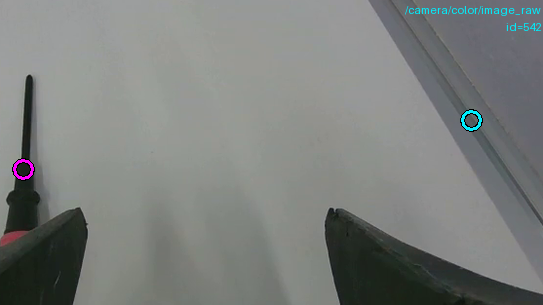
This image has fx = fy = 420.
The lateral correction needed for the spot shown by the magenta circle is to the left.
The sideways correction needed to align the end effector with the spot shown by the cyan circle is 18.2 centimetres right.
